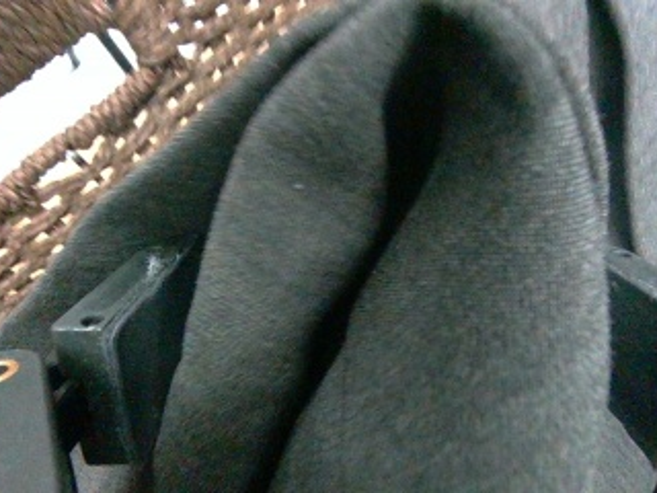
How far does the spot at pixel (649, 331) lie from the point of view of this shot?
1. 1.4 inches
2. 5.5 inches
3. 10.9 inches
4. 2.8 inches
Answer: 4. 2.8 inches
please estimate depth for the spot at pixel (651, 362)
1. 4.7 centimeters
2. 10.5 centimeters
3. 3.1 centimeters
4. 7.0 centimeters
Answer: 4. 7.0 centimeters
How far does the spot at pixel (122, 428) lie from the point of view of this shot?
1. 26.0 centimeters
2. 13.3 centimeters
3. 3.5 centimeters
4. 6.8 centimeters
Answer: 4. 6.8 centimeters
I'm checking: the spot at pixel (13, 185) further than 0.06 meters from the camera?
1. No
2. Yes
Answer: 2. Yes
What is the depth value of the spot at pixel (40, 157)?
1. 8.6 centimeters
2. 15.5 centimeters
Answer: 2. 15.5 centimeters
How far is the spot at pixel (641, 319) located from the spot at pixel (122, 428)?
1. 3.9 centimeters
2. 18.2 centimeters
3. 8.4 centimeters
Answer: 3. 8.4 centimeters
